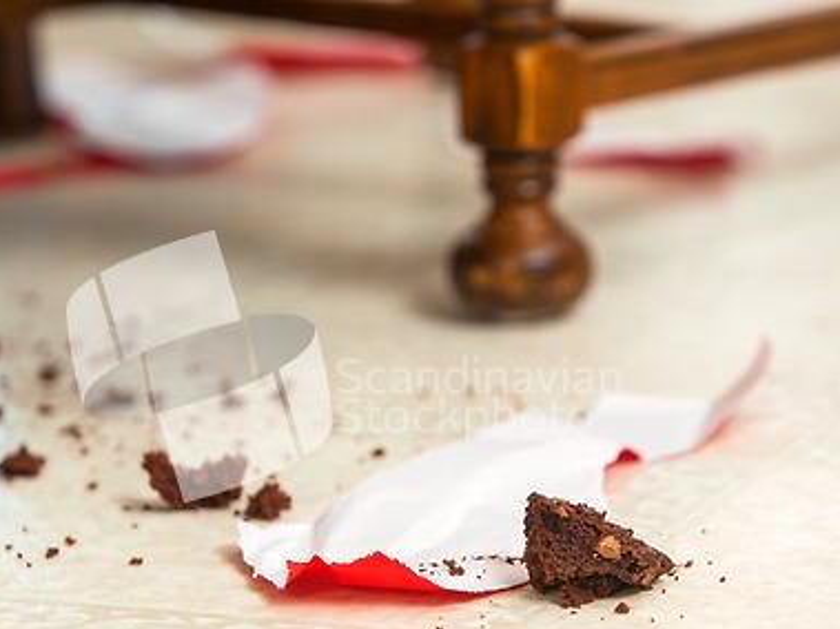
Prompt: Can you tell how far the chocolate cake piece at pixel [586, 552] is from the camera?
Options: 17.5 in | 59.7 in | 9.5 in | 32.3 in
Response: 32.3 in

